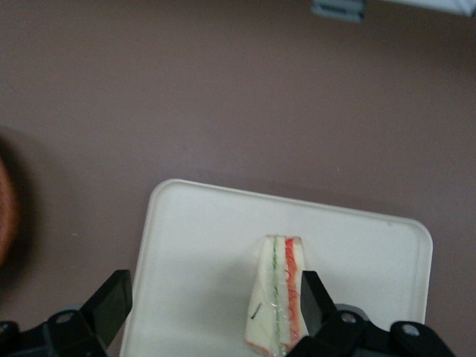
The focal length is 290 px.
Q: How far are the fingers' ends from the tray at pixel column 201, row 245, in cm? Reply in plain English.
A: Straight-line range from the fingertips to the tray at pixel column 201, row 245: 22.6 centimetres.
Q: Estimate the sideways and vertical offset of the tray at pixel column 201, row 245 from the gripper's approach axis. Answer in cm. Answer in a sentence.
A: Aligning the claw with the tray at pixel column 201, row 245 in the gripper frame takes 3.7 centimetres to the left and 6.8 centimetres down.
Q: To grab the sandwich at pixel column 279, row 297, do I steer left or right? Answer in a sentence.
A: To center on the sandwich at pixel column 279, row 297, the arm must translate right.
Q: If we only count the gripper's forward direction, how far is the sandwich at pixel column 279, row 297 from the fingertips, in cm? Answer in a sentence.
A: Only counting the approach direction, the sandwich at pixel column 279, row 297 is forward of the fingertip plane by 17.1 centimetres.
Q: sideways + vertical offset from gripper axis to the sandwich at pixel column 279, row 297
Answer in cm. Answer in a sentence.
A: To line the gripper up with the sandwich at pixel column 279, row 297 in its own frame, it should move 6.1 centimetres to the right and 11.8 centimetres down.
